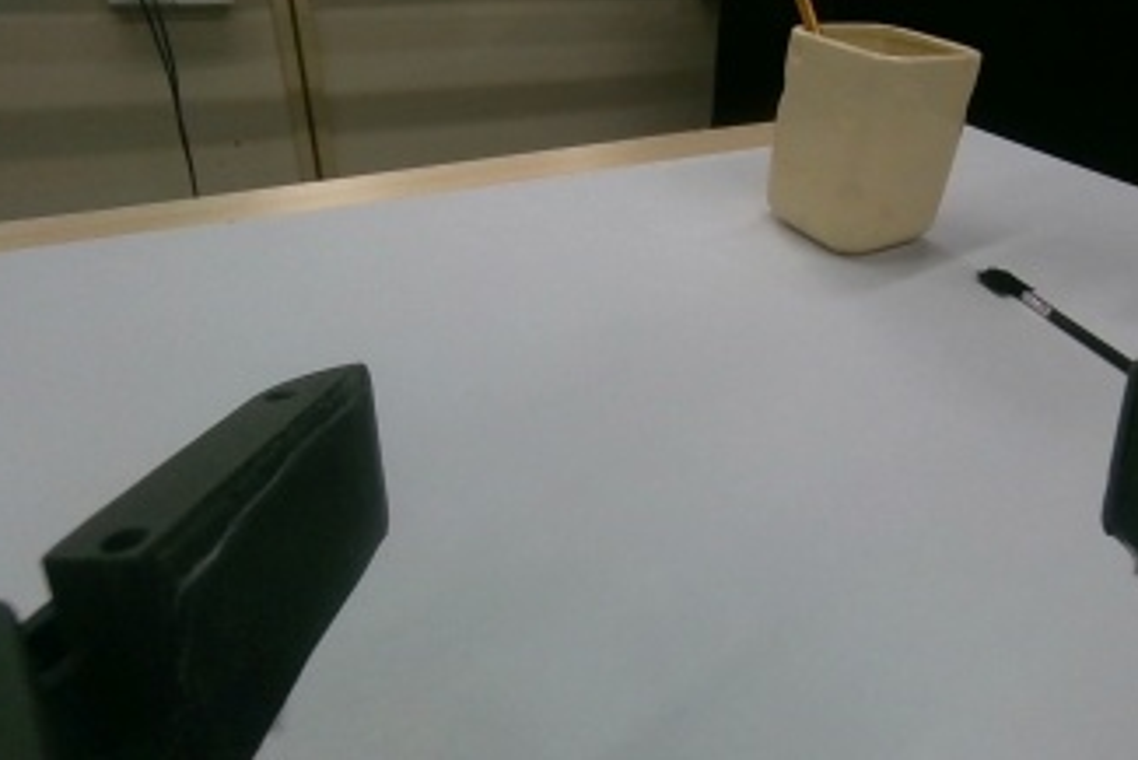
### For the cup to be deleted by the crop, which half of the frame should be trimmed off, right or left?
right

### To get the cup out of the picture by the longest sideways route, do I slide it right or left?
left

